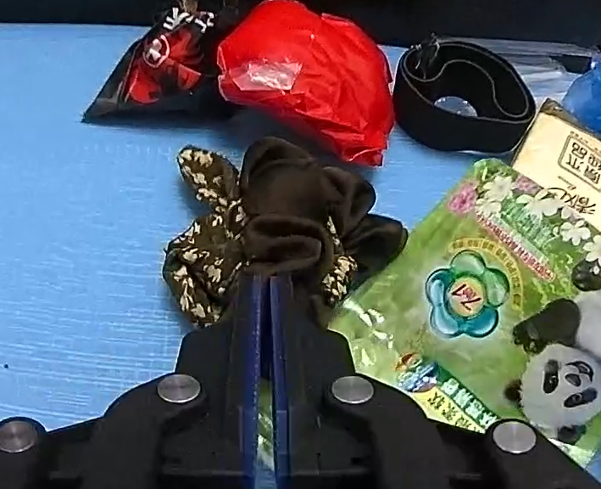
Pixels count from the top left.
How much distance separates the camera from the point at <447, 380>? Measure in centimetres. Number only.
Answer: 12.9
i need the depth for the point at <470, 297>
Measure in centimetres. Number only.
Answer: 13.2
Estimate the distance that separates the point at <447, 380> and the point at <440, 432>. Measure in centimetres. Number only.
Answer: 5.2
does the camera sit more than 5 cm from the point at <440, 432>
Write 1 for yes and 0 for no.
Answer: 1
